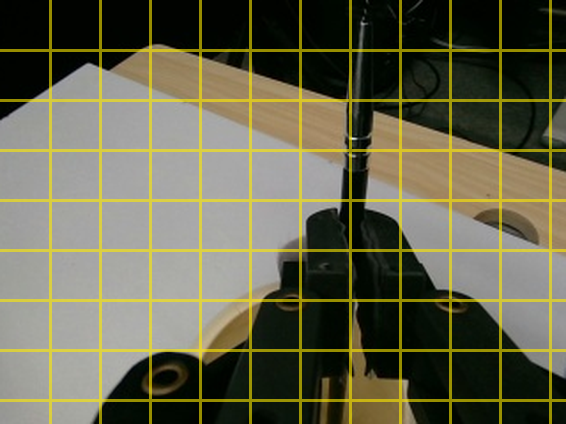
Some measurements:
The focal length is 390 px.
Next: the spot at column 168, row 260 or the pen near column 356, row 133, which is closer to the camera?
The pen near column 356, row 133.
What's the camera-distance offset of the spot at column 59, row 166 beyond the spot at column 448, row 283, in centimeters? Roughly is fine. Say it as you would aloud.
Seventeen centimetres.
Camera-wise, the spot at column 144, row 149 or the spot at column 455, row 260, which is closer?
The spot at column 455, row 260.
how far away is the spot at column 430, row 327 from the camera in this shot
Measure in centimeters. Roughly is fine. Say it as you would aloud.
Six centimetres.
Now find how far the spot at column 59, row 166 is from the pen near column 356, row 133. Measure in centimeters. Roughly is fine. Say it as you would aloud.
Forty-one centimetres.
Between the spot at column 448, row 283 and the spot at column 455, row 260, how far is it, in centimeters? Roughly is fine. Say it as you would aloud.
Two centimetres.
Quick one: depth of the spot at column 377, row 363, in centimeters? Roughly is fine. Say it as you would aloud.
Eight centimetres.
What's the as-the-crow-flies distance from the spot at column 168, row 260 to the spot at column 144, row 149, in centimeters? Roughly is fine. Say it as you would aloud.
Fifteen centimetres.
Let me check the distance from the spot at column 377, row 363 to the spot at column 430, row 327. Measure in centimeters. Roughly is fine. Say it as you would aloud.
Two centimetres.
